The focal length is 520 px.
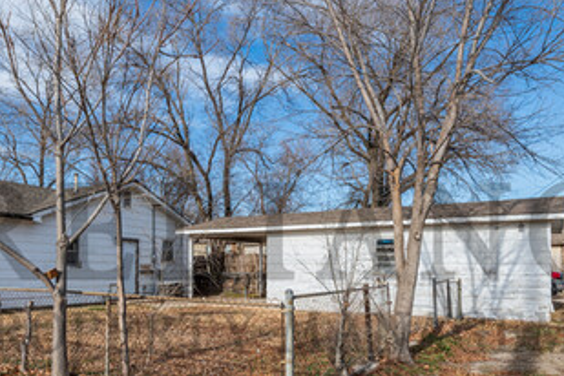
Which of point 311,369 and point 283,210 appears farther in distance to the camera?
point 283,210

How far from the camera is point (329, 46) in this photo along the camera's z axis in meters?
9.34

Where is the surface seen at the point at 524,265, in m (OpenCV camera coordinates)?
(5.97, 1.99, 13.33)

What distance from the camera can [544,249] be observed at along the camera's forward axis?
13.2 meters

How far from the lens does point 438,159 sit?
323 inches

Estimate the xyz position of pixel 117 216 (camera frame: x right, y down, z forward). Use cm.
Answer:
(-199, 36, 619)

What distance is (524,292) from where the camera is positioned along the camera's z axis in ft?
43.4

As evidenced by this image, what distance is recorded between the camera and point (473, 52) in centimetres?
814

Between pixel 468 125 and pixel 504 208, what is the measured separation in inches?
219

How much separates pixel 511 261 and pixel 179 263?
1144 cm

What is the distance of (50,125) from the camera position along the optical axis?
666 centimetres

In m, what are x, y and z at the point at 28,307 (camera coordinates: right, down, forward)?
(-3.43, 1.62, 6.69)

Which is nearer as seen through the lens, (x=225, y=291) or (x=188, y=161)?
(x=225, y=291)

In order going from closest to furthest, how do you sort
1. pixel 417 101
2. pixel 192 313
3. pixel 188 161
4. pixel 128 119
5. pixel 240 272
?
1. pixel 128 119
2. pixel 417 101
3. pixel 192 313
4. pixel 240 272
5. pixel 188 161

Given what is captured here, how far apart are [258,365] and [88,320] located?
6448 millimetres

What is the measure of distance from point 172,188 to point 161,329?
57.0 ft

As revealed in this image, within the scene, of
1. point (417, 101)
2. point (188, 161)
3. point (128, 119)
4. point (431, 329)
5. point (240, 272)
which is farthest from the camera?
point (188, 161)

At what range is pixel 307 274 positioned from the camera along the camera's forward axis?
15861mm

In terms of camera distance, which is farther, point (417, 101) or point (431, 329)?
point (431, 329)

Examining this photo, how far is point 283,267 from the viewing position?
16216 mm

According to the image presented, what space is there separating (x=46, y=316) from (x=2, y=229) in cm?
321

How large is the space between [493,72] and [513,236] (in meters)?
6.53

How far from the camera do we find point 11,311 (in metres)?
13.6
